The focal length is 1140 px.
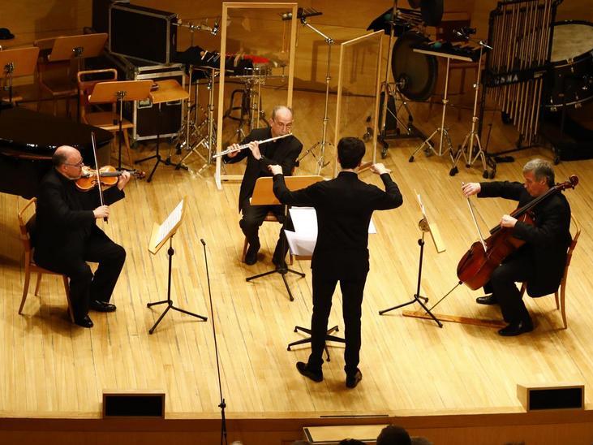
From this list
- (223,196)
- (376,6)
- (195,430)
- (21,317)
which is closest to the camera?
(195,430)

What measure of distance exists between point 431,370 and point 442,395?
0.90ft

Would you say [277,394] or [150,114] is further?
[150,114]

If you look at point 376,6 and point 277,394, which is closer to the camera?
point 277,394

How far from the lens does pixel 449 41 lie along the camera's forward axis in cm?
996

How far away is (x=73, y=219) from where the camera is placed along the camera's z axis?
632 centimetres

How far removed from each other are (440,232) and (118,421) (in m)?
3.42

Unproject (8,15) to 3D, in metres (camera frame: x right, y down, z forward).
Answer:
(-2.61, -1.88, 10.22)

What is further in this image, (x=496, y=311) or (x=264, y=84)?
(x=264, y=84)

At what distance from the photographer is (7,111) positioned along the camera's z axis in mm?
7557

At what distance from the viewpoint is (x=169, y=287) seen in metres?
6.67

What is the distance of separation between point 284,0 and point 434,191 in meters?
2.81

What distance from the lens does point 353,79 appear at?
906 cm

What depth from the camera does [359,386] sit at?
20.6 feet

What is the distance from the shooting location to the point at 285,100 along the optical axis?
10409 millimetres

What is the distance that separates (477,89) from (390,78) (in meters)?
0.92

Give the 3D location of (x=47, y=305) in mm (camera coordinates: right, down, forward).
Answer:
(-1526, 510, 6919)

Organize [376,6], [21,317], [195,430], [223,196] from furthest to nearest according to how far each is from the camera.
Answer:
[376,6] > [223,196] > [21,317] > [195,430]

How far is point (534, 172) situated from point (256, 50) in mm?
3038

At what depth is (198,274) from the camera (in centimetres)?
747

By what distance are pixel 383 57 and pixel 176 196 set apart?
2459mm

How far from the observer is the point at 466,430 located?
5905 mm

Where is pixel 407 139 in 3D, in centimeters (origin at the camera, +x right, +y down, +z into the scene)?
(96, -72, 997)
